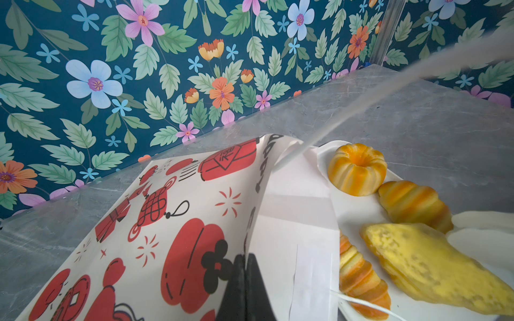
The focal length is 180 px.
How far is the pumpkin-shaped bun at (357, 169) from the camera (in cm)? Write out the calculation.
Actual span ≈ 8.9 cm
Opposite edges: (346, 193), (369, 146)
Span in the image = sqrt((369 - 346)^2 + (193 - 146)^2) = 52 px
Distance from the camera = focal length * actual span / span in the image = 180 * 8.9 / 52 = 30.8 cm
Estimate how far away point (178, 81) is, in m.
0.423
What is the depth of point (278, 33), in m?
0.464
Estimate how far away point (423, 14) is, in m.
0.524
